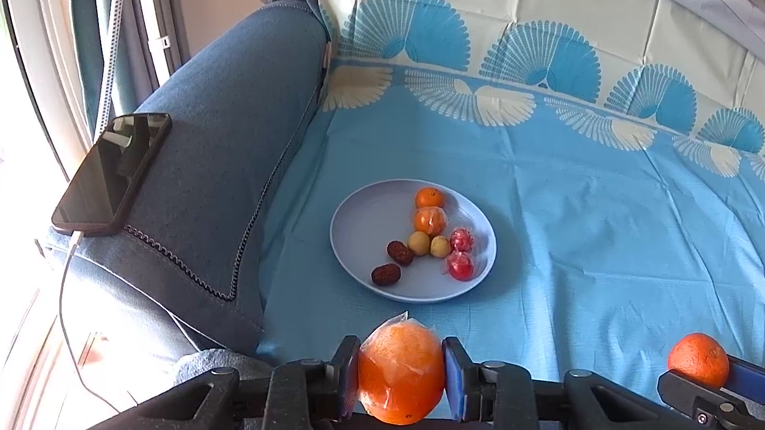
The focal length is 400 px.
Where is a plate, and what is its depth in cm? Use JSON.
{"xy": [375, 216], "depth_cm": 50.9}
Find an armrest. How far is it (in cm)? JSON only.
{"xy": [241, 105], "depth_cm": 43.8}
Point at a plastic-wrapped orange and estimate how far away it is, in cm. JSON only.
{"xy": [402, 363], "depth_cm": 12.8}
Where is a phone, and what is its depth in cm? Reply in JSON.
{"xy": [95, 204], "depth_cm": 26.4}
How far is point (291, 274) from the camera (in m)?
0.431
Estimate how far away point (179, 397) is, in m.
0.078
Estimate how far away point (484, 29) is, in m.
0.711
